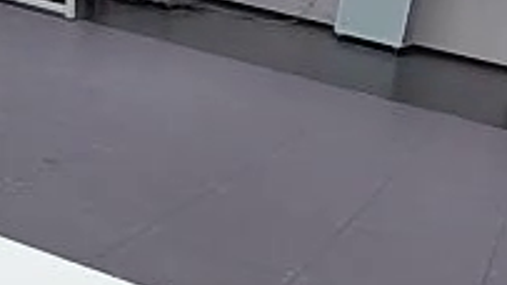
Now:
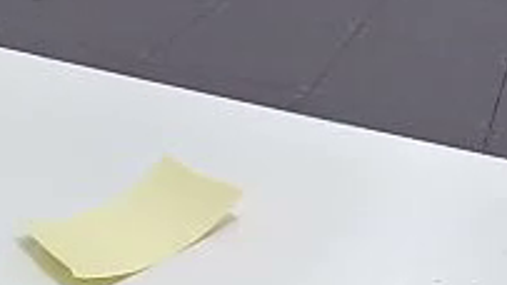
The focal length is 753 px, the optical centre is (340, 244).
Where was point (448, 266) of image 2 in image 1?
out of view
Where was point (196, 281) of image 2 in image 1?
out of view
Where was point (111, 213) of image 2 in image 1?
out of view
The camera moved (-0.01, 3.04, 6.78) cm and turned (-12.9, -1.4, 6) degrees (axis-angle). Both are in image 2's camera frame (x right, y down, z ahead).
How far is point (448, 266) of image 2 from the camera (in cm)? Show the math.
In image 1: out of view, so can't triangulate
Depth ≈ 36.4 cm
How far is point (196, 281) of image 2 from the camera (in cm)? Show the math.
In image 1: out of view, so can't triangulate
Depth ≈ 34.2 cm
